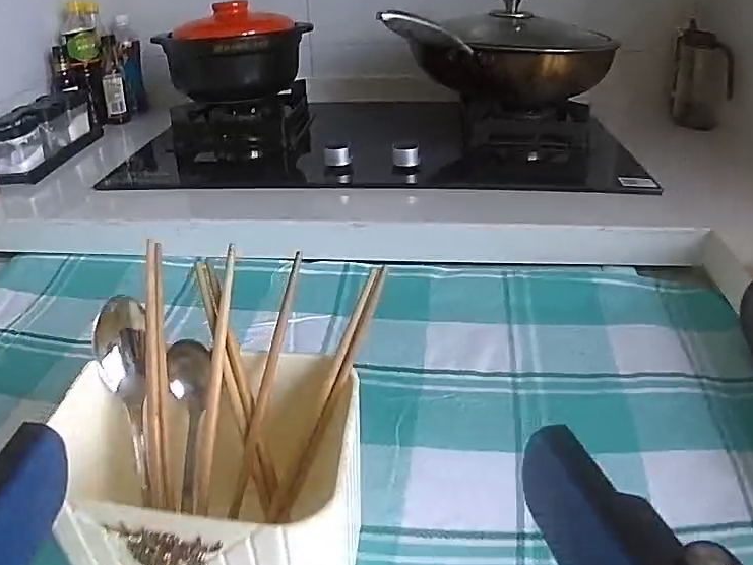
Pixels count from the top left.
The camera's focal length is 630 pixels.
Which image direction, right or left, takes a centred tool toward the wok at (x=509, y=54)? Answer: Right
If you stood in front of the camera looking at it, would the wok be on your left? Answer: Yes
